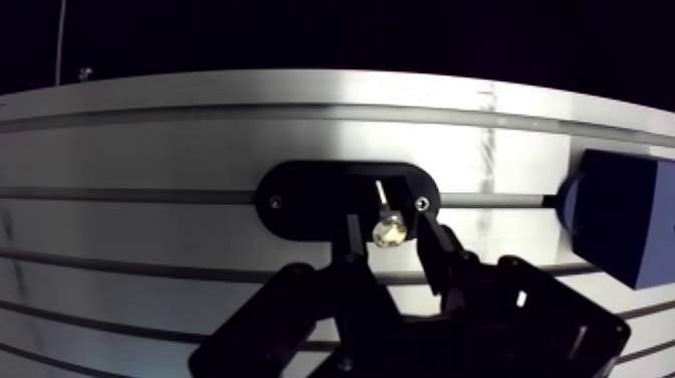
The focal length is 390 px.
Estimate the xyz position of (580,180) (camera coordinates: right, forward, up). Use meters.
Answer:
(0.168, 0.212, 0.008)

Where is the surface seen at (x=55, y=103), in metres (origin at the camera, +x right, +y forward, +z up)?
(-0.180, 0.210, 0.061)

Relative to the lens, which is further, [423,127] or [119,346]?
[119,346]

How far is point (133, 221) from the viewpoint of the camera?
0.224 meters

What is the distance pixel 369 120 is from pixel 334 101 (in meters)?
0.022

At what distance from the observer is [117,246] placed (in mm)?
227

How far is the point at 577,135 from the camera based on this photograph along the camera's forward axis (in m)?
0.219

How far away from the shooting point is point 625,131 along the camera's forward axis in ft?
0.716

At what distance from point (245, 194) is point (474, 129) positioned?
142mm

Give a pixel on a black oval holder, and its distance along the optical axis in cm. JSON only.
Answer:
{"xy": [300, 196], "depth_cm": 21.2}

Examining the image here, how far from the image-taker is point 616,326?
87 millimetres

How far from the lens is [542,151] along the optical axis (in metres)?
0.217

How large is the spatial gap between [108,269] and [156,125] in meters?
0.108

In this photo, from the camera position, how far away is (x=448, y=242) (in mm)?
149

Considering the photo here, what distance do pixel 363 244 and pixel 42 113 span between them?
230 mm

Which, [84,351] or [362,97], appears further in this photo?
[84,351]

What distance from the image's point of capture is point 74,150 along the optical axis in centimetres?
21.5
